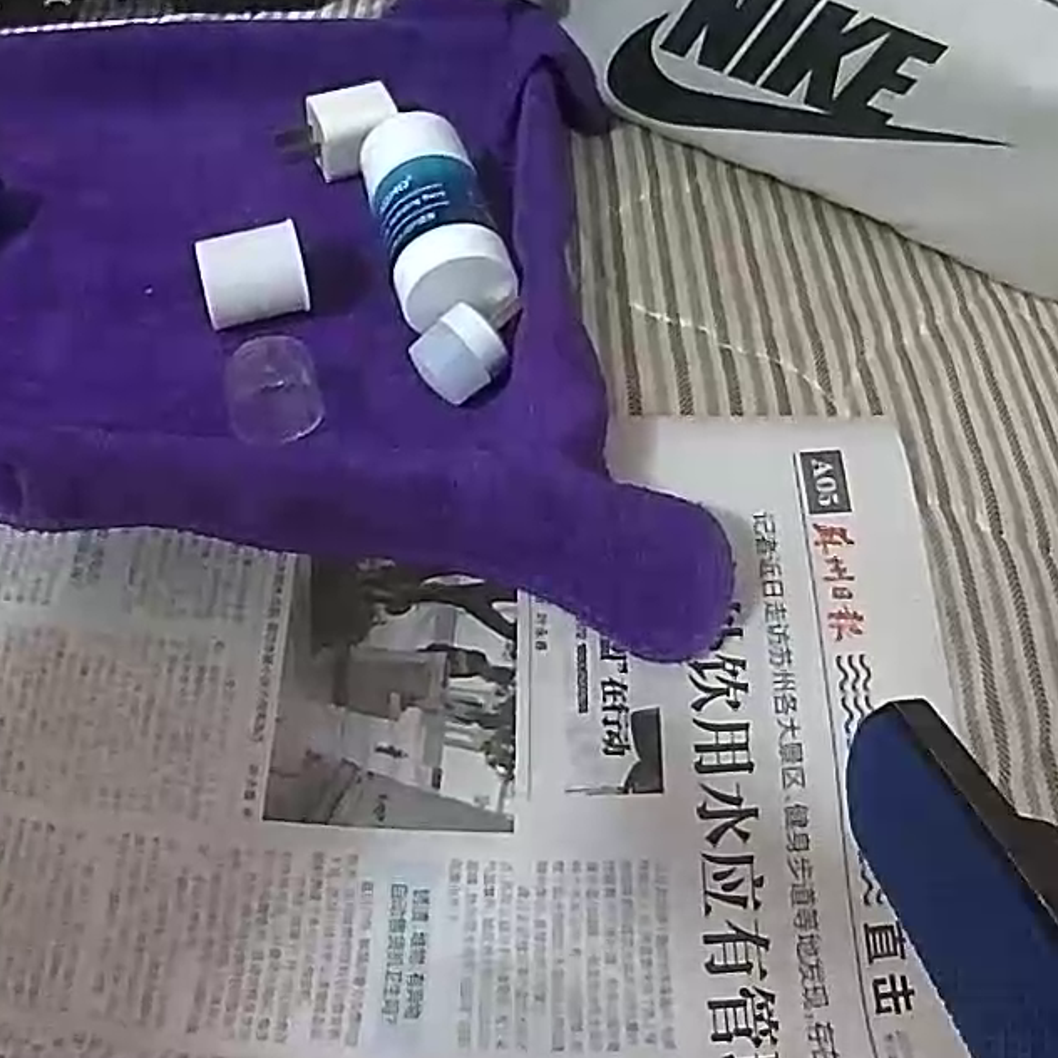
Which way, left or right, should the purple towel at (x=61, y=397) be dragged across the image to reach the small white cylinder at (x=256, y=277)?
right
In this photo, with respect to the white bottle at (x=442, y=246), does the purple towel at (x=61, y=397) appear left or right?
left
Does the white bottle measure wider than 0.06 metres?
no
